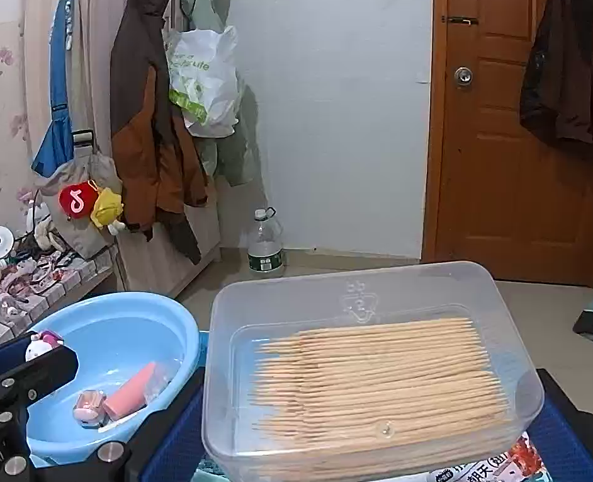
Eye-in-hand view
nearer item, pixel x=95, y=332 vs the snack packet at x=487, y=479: the snack packet at x=487, y=479
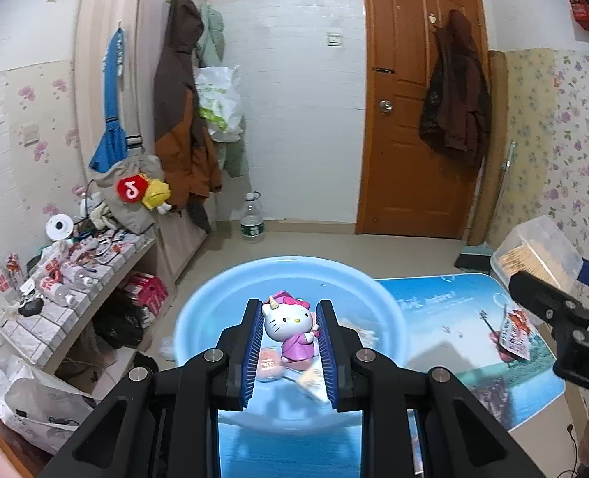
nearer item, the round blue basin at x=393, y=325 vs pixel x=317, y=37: the round blue basin at x=393, y=325
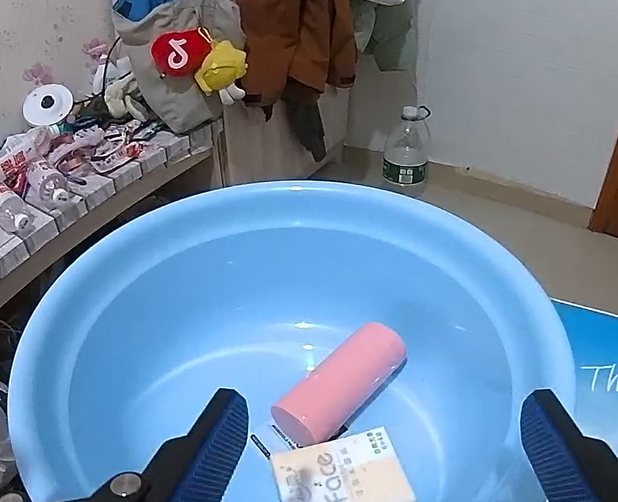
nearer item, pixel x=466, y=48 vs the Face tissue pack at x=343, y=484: the Face tissue pack at x=343, y=484
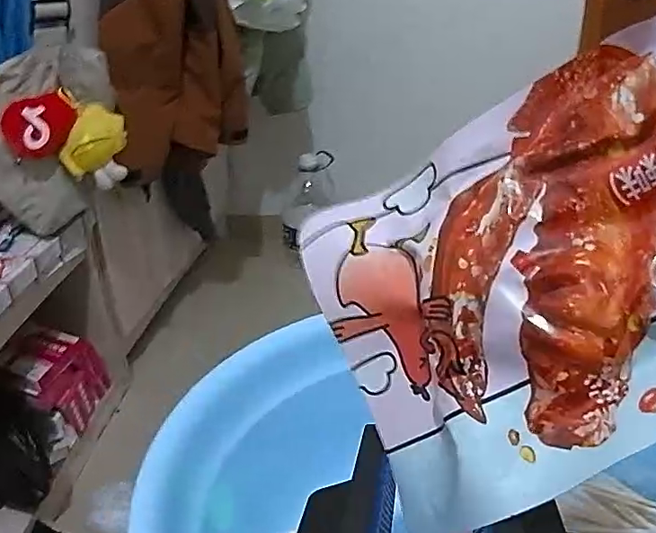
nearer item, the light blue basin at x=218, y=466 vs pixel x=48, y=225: the light blue basin at x=218, y=466
